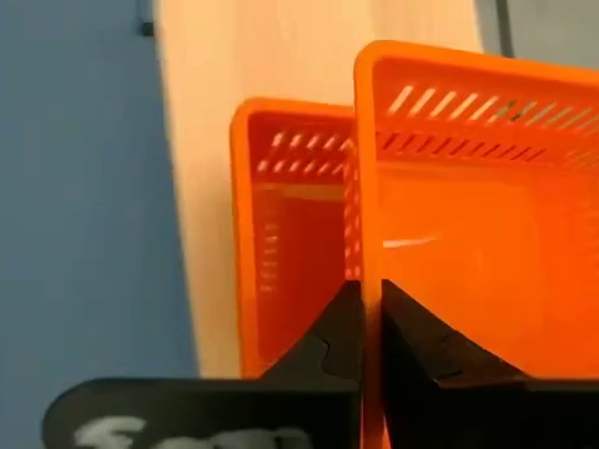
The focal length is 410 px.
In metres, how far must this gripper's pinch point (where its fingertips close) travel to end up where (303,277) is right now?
0.056

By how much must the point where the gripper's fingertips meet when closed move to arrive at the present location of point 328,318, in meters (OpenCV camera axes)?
(-0.012, -0.001, -0.029)

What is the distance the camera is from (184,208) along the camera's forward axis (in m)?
0.190

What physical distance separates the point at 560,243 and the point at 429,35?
0.153 meters

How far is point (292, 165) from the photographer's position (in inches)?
6.22

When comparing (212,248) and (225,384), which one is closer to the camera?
(225,384)

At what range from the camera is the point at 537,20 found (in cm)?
184.4

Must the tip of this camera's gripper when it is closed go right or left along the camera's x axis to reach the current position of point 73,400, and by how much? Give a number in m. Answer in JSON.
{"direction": "left", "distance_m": 0.038}

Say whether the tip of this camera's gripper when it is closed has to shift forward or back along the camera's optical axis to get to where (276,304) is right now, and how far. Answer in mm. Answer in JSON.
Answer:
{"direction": "forward", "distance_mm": 50}

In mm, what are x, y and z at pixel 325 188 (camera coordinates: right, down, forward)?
(11, -15, 169)

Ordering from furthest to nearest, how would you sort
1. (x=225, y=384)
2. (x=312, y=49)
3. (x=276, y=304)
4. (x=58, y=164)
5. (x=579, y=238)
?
(x=58, y=164) > (x=312, y=49) > (x=579, y=238) > (x=276, y=304) > (x=225, y=384)

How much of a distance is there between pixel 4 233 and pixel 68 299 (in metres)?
0.062

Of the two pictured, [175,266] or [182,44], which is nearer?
[182,44]

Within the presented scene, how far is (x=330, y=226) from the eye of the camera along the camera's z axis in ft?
0.549

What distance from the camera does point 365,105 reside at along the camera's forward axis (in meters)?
0.099

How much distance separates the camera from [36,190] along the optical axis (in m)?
0.299

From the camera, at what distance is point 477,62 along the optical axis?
109mm

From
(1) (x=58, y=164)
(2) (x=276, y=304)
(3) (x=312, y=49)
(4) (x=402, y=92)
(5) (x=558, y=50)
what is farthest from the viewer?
(5) (x=558, y=50)

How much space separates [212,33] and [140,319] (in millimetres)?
215

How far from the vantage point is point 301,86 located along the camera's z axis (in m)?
0.217

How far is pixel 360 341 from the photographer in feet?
0.230

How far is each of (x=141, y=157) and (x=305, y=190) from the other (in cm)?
20.6

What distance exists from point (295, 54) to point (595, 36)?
2.517 meters

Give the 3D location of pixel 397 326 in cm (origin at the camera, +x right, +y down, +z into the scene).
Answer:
(1.9, 1.9, 7.6)

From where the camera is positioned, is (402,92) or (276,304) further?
(276,304)

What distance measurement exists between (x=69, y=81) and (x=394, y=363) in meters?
0.333

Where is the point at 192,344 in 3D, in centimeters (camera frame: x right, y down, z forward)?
(-8.4, 9.5, 32.3)
